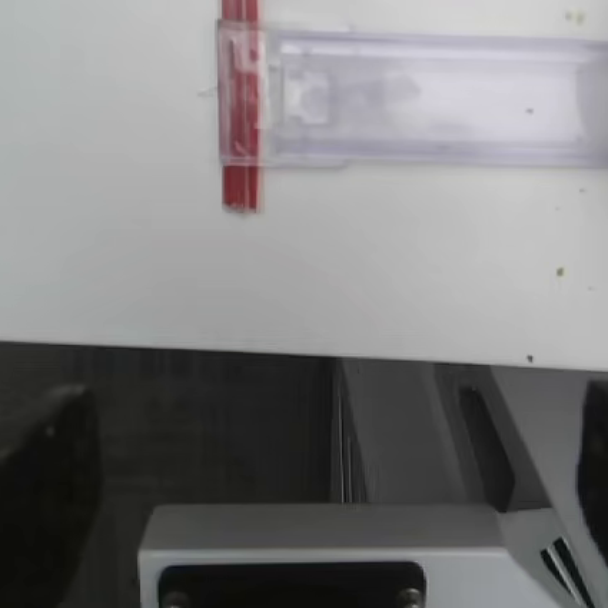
how far do I still have to push forward to be even with the red strip
[A] 22 cm [B] 15 cm [C] 10 cm
-> [C] 10 cm
Is the red strip left or right of the robot hand?
[A] right [B] left
-> [B] left
